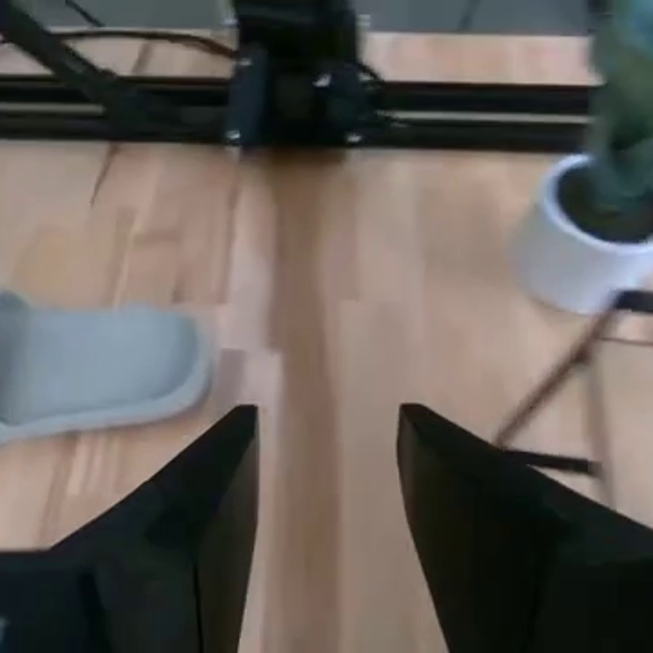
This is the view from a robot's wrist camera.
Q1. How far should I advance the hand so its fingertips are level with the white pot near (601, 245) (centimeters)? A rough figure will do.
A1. 29

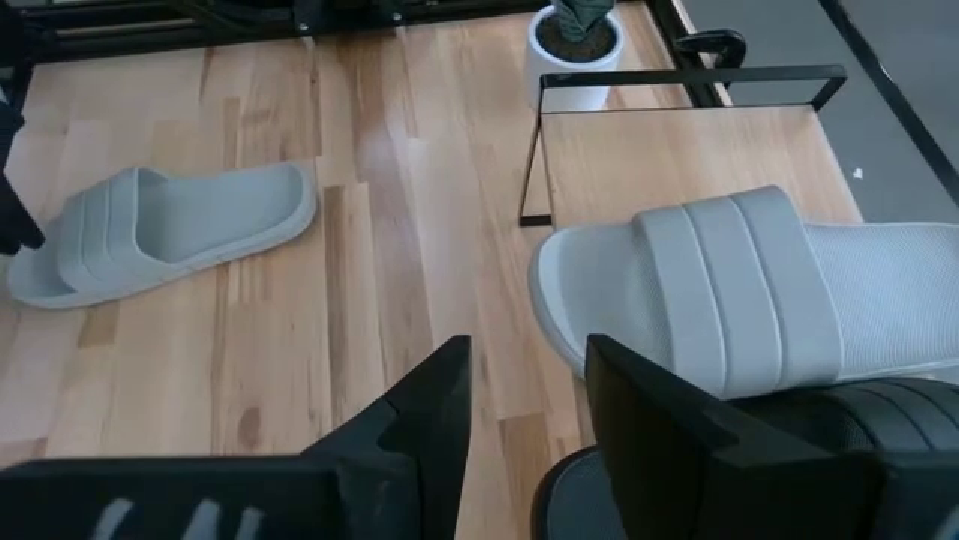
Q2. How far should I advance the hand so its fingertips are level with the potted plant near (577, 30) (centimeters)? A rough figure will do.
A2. 42

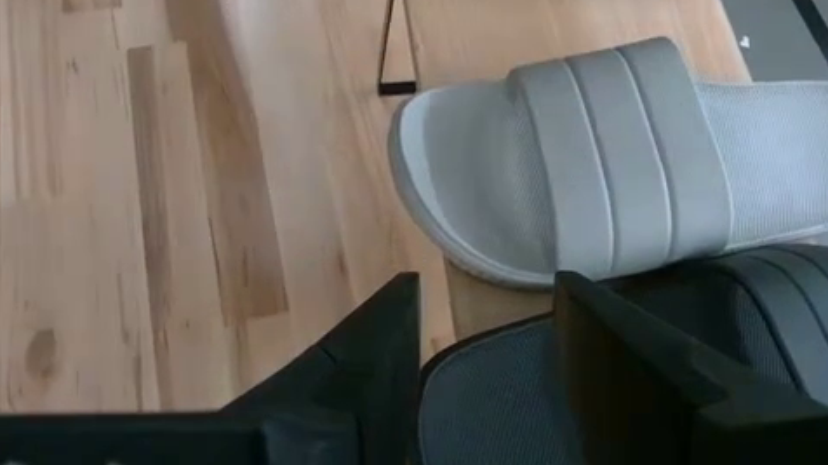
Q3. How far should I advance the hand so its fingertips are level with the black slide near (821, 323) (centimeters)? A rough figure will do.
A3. 10

